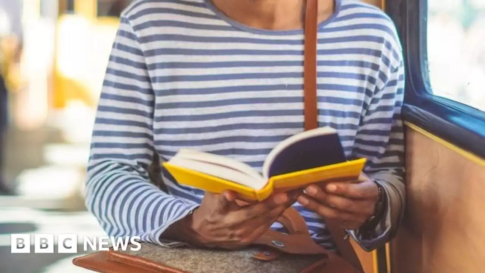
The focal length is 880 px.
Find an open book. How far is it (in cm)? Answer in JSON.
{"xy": [276, 168], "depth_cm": 123.0}
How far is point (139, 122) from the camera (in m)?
1.519
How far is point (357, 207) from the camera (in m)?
1.410
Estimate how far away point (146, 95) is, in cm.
151.8
